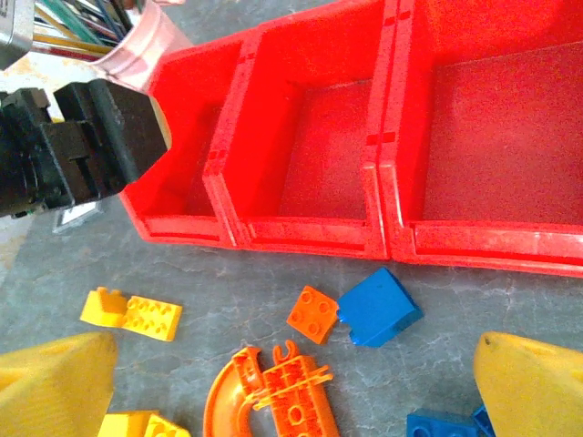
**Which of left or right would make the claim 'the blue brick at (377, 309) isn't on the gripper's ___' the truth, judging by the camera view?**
left

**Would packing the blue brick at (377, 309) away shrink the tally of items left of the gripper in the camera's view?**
no

